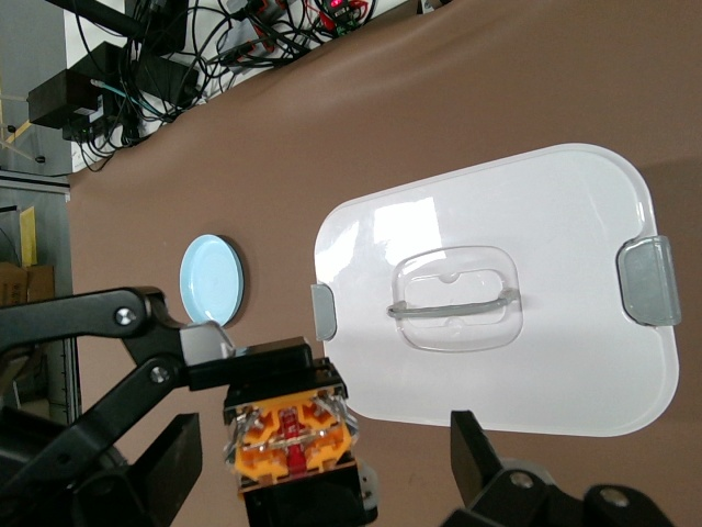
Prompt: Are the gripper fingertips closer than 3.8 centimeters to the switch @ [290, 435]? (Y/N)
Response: N.

